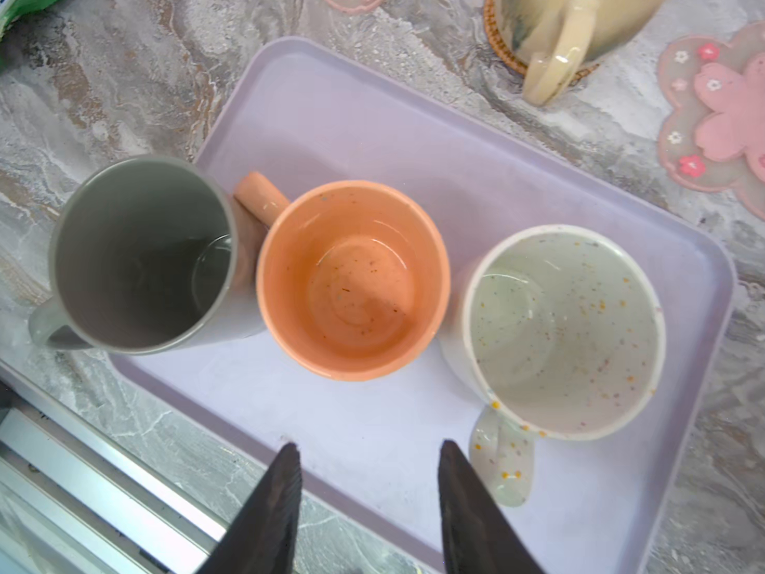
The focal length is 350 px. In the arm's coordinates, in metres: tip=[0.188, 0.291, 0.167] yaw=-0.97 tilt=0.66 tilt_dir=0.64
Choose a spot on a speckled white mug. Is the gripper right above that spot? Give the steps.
Speckled white mug: pixel (562, 331)
Where the gripper would land: (373, 389)
Offset right in the image ≈ 0.125 m
Offset up in the image ≈ 0.038 m
Image right, in the arm's axes = (cos(yaw), sin(yaw)) = (cos(-0.97), sin(-0.97)) = (0.565, -0.825)
Image up, in the arm's axes = (-sin(yaw), cos(yaw)) = (0.825, 0.565)
Move = offset right * image right + offset up * image up = 0.125 * (0.565, -0.825) + 0.038 * (0.825, 0.565) = (0.102, -0.082) m
Target = tip + move = (0.188, 0.291) + (0.102, -0.082) = (0.290, 0.209) m
Length of the move = sqrt(0.102^2 + (-0.082)^2) = 0.131 m
Lined up (within 0.02 m)? 0.131 >= 0.02, so no
